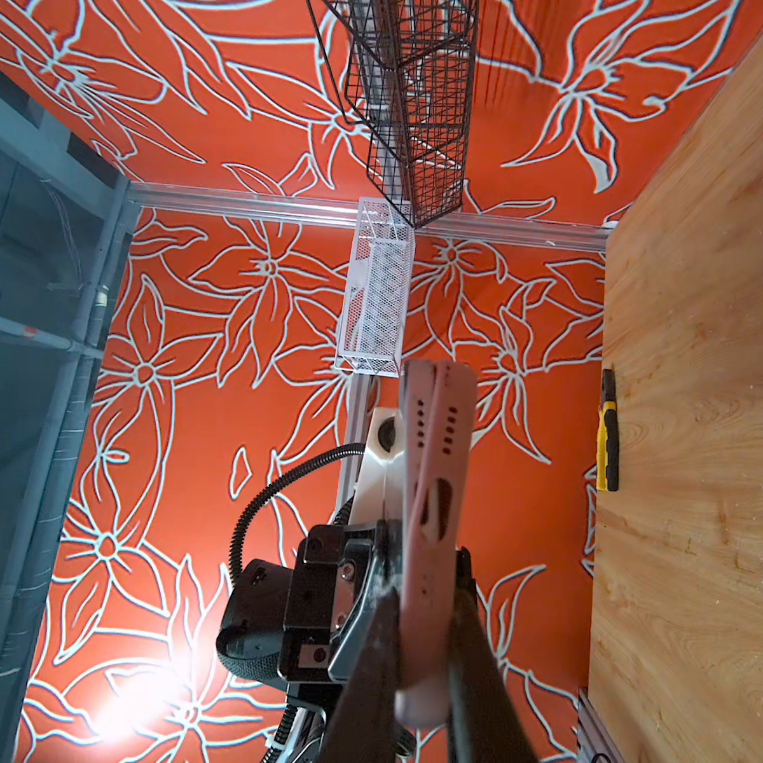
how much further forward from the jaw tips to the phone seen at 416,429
Roughly 15 mm ahead of the tips.
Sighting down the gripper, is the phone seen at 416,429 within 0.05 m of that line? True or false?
true
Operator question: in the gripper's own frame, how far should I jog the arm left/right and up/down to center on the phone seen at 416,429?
Go 1 mm to the left and 35 mm up.
